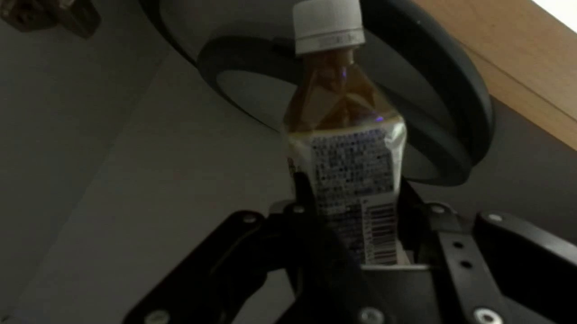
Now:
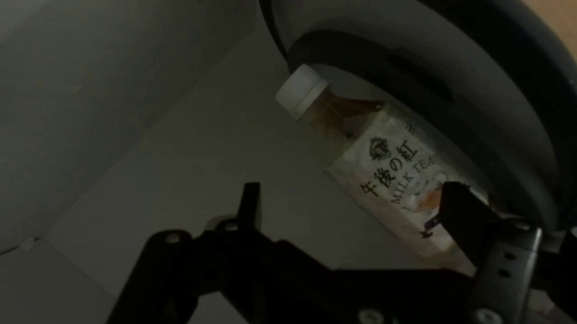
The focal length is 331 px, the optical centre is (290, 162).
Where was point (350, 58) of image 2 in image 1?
[245, 58]
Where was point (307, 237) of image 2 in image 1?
hidden
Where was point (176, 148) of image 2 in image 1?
[124, 187]
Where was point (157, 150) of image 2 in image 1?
[106, 195]
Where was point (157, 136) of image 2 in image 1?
[102, 181]
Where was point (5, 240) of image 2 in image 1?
out of view
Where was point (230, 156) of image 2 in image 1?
[180, 181]
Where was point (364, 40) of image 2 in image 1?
[251, 38]
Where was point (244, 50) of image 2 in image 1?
[165, 76]
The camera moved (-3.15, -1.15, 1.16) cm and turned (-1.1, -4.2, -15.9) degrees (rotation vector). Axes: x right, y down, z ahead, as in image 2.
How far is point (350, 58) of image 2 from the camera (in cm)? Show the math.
Same point in image 1: (245, 58)
Lens distortion: small
With the camera's turn undone = (245, 58) rotated by (1.1, 4.2, 15.9) degrees = (300, 46)
Disparity in x = 300 - 350 = -50 px
Pixels from centre = 300 - 290 = 10 px
Depth = (focal length * move right - pixels from centre * move ahead) / disparity = (331 * (-3.15) - 10 * 1.16) / (-50) = (-1042.65 - 11.6) / (-50) = -1054.25 / (-50) = 21.1 cm
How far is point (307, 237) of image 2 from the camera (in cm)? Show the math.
Same point in image 1: hidden, so can't triangulate
Depth by eye ~ 40.6 cm
